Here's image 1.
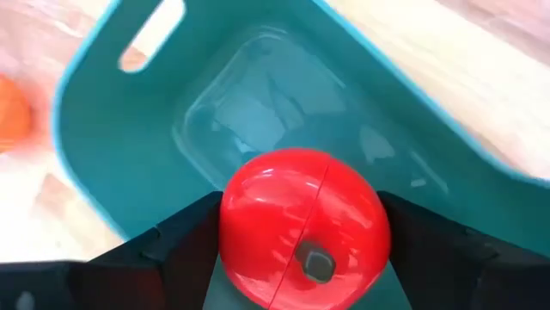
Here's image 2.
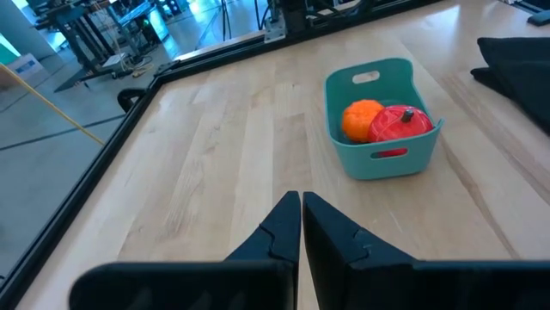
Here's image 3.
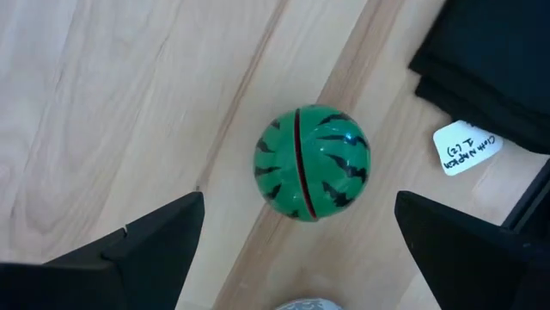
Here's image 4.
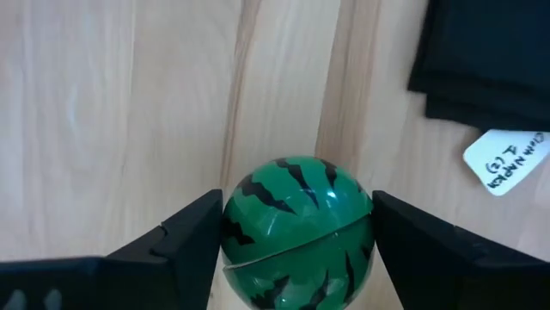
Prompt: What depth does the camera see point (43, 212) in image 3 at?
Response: 7 inches.

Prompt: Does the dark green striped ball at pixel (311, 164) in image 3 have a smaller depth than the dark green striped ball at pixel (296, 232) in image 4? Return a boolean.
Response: False

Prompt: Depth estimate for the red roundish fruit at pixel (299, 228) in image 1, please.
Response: 3 inches.

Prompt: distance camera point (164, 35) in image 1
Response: 5 inches.

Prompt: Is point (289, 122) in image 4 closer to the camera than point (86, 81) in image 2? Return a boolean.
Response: True

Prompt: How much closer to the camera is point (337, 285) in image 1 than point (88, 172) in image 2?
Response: 14 inches.

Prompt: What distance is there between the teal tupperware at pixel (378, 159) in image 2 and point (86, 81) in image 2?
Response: 177 inches.

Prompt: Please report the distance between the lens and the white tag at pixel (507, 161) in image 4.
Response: 6 inches.

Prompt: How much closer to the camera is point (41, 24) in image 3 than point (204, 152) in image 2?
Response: 11 inches.

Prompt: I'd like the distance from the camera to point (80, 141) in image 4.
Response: 5 inches.

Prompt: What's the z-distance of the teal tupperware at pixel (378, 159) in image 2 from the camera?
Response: 10 inches.

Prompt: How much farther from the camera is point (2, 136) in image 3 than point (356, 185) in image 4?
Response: 2 inches.

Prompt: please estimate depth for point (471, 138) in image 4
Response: 6 inches.

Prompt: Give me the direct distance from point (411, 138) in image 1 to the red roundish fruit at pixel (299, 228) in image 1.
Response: 3 inches.

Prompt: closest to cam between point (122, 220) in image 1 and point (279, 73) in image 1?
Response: Point (122, 220) in image 1.

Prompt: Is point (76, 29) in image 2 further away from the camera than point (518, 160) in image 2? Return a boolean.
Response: True

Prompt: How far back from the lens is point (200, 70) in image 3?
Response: 6 inches.

